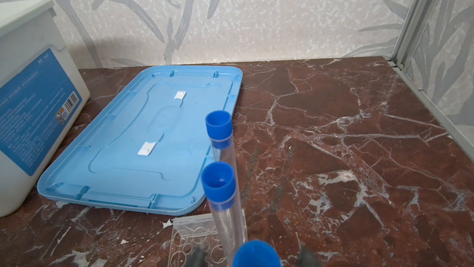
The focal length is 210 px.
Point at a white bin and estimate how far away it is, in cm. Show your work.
Location: (23, 93)
Endpoints: (23, 1), (23, 199)
Apparent size = 199 - 1 = 198 px
Physical size ≈ 31.1 cm
Distance = focal length · physical size / apparent size = 210 · 31.1 / 198 = 33.0 cm
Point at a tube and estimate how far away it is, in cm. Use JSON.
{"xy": [218, 181], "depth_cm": 10.0}
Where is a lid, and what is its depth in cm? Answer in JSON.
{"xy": [131, 164], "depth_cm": 31.7}
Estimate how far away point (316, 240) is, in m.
0.23
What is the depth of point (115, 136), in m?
0.36
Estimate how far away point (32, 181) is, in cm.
30.0
